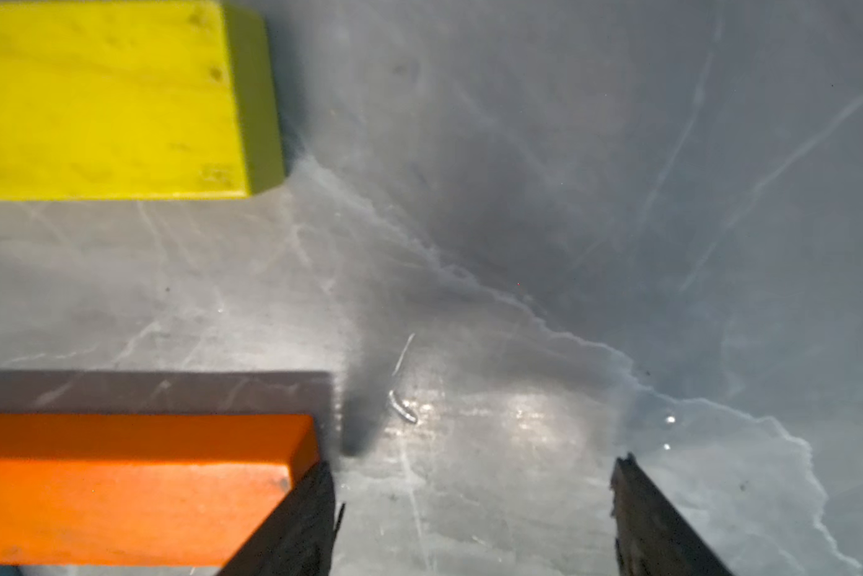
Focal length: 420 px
The yellow block at (85,97) is located 0.101 m from the end effector's fingertips.
The lateral move that lines the hand up with the orange block at (155,490) is 0.070 m left.
